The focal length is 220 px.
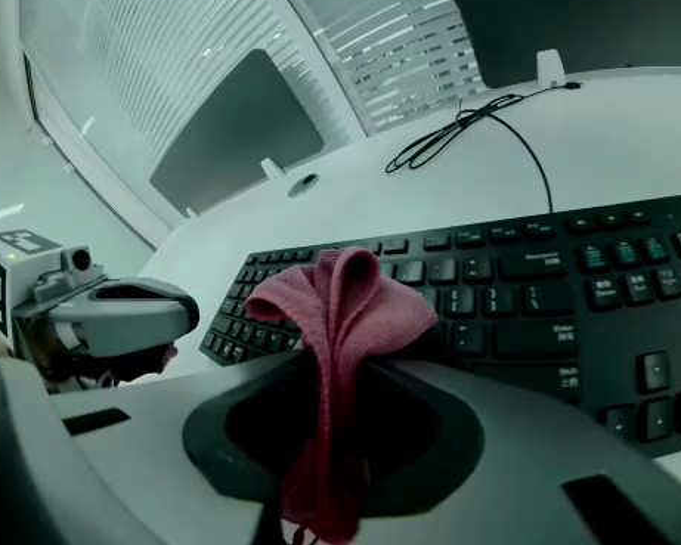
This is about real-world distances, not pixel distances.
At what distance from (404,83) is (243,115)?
1.102ft

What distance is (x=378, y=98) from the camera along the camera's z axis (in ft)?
1.06

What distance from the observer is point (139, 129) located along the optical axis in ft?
1.75

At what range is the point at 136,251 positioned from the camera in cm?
152.0

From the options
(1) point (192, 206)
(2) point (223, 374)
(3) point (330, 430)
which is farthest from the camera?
(1) point (192, 206)

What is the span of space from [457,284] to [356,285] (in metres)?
0.06

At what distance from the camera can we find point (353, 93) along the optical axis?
0.33 m

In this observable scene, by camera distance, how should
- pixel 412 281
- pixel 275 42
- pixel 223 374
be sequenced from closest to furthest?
pixel 223 374
pixel 412 281
pixel 275 42

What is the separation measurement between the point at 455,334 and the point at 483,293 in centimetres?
2.6

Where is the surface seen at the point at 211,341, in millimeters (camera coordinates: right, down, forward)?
(-127, 73, 204)

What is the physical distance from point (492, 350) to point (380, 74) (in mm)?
423

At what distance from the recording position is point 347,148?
400mm

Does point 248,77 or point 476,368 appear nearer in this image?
point 476,368

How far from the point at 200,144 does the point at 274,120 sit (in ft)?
0.86

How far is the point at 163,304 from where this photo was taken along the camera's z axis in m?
0.12

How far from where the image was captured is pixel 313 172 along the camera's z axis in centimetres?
40.3

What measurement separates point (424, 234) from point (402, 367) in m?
0.09

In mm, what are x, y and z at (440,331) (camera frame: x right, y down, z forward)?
(50, 30, 106)

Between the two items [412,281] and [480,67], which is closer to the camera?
[412,281]

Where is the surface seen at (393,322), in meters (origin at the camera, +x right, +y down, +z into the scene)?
(0.024, 0.023, 0.098)

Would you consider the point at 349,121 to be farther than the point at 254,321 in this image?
Yes

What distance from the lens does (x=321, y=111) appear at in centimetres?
36.8

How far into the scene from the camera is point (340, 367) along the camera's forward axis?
0.301 feet
